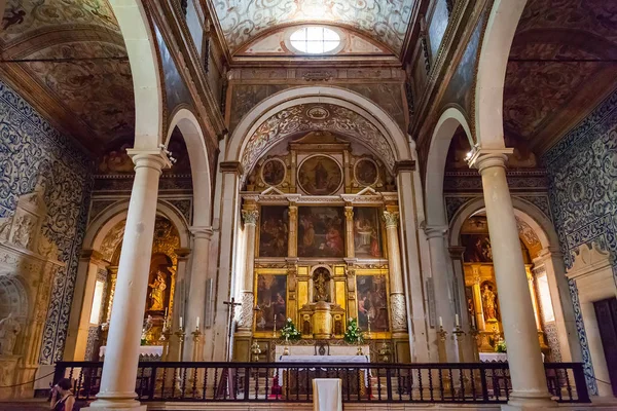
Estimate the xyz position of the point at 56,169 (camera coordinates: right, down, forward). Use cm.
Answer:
(-584, -84, 1028)

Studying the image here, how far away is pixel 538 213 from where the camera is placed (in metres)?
11.3

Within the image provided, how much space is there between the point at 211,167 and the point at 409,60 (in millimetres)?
6105

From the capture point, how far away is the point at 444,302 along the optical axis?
10180 mm

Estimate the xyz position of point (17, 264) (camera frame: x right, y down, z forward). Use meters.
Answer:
(-5.84, 1.19, 8.93)

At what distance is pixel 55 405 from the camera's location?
5344 mm

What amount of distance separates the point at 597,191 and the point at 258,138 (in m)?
8.35

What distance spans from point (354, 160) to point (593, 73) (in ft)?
23.6

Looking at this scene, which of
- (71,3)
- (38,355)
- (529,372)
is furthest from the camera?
(38,355)

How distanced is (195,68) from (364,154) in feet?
23.8

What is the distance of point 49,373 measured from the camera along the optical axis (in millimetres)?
9609

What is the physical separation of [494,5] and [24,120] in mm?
9010

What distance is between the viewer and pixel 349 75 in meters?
12.5

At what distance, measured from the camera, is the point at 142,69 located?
695cm

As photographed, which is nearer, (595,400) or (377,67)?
(595,400)

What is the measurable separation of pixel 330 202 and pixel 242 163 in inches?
132

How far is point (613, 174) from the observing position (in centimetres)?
865

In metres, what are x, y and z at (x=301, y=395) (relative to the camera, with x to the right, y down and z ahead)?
(-0.13, 3.55, 8.33)

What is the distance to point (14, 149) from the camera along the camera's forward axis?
346 inches

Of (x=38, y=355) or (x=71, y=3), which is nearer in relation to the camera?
(x=71, y=3)

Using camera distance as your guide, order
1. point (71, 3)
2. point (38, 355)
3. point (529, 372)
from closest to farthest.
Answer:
point (529, 372)
point (71, 3)
point (38, 355)

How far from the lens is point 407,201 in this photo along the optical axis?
442 inches

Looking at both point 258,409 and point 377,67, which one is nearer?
point 258,409
